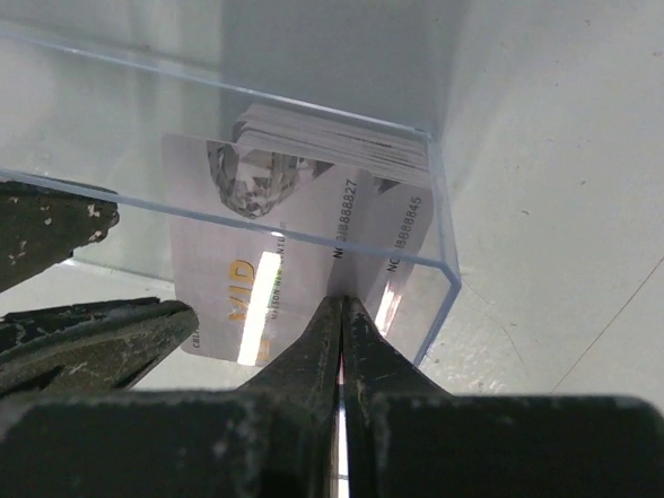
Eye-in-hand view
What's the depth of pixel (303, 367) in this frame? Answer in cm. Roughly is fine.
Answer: 9 centimetres
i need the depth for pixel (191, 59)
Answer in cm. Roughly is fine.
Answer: 14 centimetres
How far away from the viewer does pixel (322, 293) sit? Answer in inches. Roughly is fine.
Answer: 6 inches
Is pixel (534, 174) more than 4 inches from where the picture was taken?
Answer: Yes
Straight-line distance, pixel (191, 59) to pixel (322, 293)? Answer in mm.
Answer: 78 millimetres
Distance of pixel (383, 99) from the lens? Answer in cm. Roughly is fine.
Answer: 14 centimetres
